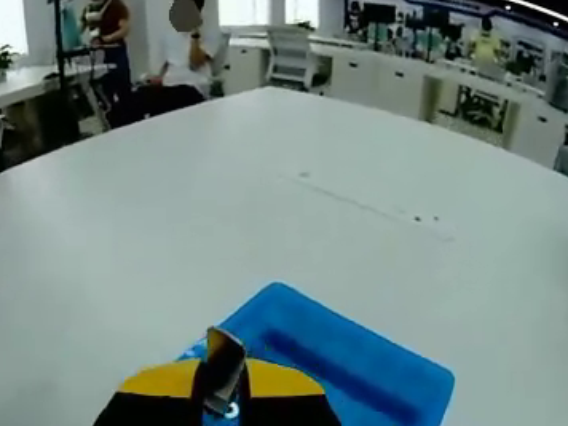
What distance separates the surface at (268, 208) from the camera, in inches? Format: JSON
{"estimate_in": 18.4}
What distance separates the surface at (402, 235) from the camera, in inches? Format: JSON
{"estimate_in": 17.2}
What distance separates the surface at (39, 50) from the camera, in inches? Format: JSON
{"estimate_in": 113.6}
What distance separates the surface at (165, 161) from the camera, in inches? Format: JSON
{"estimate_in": 22.7}
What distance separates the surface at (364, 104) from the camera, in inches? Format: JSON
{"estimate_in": 98.7}
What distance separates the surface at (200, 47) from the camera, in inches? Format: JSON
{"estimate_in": 76.0}
